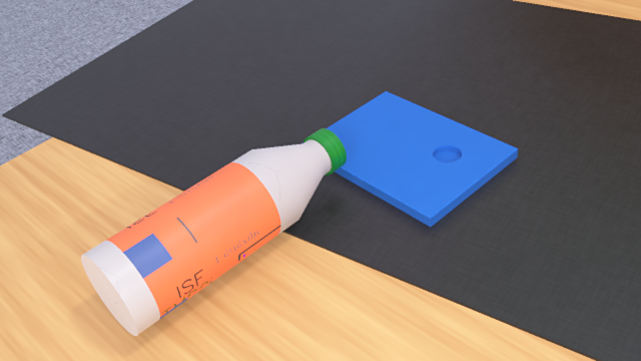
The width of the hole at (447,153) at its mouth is 0.8 inches.
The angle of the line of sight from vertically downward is 51°.
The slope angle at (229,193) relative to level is 23°.
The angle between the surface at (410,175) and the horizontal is 0°.
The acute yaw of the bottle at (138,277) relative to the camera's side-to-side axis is 44°.
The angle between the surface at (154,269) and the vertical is 40°.
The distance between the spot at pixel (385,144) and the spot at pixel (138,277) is 8.4 inches.
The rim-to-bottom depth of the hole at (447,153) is 0.2 inches.
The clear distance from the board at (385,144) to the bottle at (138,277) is 0.3 inches.
